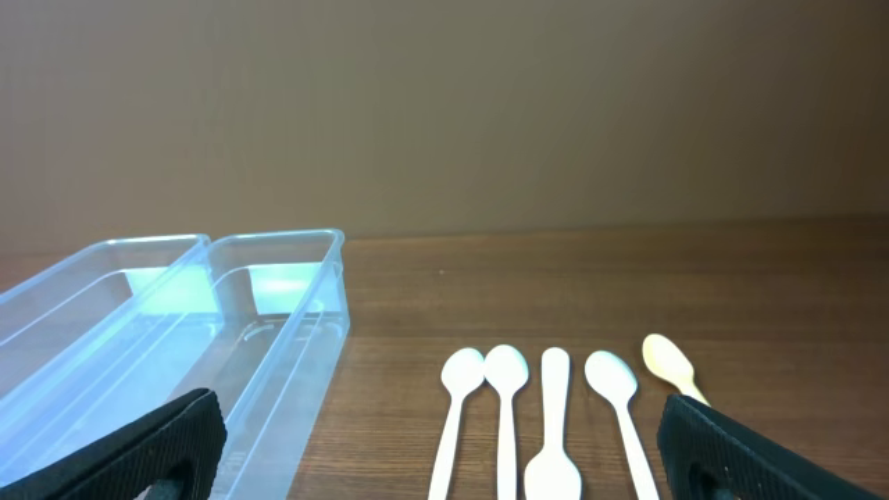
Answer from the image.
What is the forward (approach-axis) distance from the jaw tips to the white spoon at (609,377)?
Answer:
Approximately 20.7cm.
With respect to the gripper, is the yellow spoon at (668,363) located on the left or on the right?
Answer:
Right.
Would the gripper still be short of the yellow spoon at (668,363) after advancing 42cm in the direction it points? Answer yes or no.
Answer:
No.
Where's the white spoon at (609,377) relative to the claw, left or right?
Answer:
Right.
